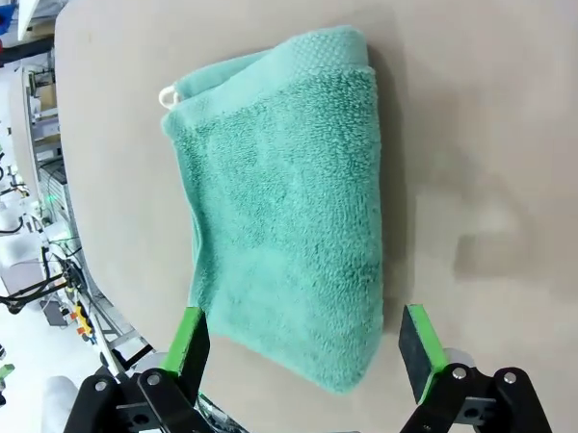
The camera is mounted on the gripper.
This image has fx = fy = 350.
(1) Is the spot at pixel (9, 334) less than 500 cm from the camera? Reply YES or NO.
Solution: YES
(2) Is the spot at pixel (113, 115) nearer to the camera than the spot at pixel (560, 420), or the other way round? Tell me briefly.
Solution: It's the spot at pixel (560, 420).
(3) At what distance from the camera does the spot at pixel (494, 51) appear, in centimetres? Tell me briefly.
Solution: 12.0 cm, roughly.
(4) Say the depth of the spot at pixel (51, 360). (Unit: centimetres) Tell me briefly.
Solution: Somewhere near 222.1 cm.
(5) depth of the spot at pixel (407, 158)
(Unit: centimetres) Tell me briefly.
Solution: 16.4 cm, roughly.
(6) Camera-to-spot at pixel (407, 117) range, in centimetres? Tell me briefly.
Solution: Approximately 15.8 cm.
